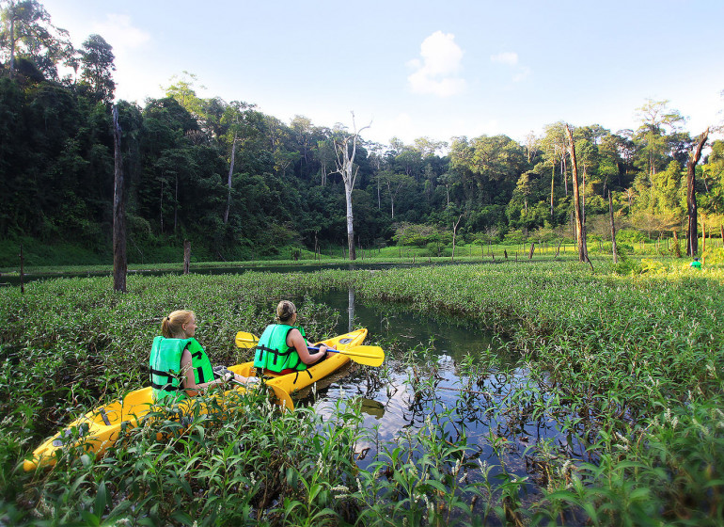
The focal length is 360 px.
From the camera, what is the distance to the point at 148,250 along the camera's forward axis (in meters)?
31.6

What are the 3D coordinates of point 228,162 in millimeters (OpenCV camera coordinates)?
(-15089, -11464, 40719)

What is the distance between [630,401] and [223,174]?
42089 mm

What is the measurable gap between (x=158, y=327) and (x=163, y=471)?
4.52 meters

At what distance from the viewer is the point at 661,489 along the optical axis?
174cm

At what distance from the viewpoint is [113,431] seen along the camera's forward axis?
9.11 feet

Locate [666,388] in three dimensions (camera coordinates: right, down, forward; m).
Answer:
(3.09, 1.26, 3.64)

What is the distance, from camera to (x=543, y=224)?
50.2m

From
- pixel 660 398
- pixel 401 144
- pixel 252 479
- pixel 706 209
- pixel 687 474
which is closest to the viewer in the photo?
pixel 687 474

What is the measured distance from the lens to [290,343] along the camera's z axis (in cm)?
431

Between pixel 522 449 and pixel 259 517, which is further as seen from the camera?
pixel 522 449

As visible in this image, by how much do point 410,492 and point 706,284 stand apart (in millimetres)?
10419

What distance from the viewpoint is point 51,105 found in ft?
86.8

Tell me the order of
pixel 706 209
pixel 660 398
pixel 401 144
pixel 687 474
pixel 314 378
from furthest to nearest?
pixel 401 144
pixel 706 209
pixel 314 378
pixel 660 398
pixel 687 474

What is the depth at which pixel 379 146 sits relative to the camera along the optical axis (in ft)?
241

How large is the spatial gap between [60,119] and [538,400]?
3638cm

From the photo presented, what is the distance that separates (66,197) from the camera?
27594 millimetres

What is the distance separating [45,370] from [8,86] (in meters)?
31.8

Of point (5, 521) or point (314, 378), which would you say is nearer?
point (5, 521)

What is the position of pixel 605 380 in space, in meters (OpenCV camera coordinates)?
(2.75, 1.32, 4.05)

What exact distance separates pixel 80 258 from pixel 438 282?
2839 centimetres

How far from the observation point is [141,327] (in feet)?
21.7

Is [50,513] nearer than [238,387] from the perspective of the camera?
Yes
